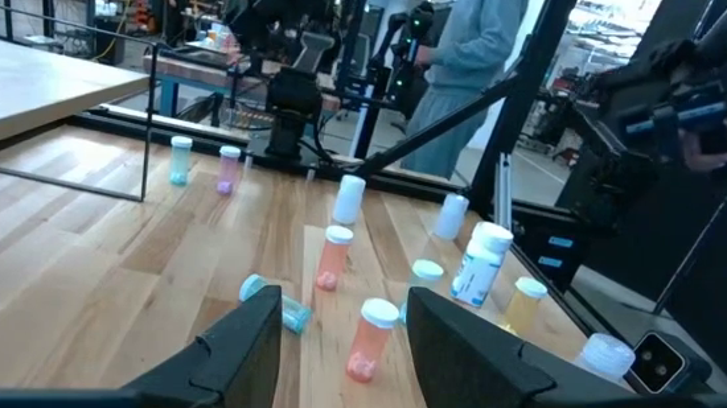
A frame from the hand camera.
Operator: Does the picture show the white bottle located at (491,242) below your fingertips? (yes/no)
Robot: no
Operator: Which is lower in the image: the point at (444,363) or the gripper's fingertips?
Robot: the point at (444,363)
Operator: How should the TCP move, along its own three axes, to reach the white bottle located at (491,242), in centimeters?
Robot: right by 17 cm, down by 11 cm, forward by 32 cm
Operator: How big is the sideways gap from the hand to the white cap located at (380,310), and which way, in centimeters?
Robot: right by 4 cm
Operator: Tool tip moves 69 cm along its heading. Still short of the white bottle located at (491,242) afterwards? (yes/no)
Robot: no
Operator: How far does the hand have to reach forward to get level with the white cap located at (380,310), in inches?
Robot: 7 in
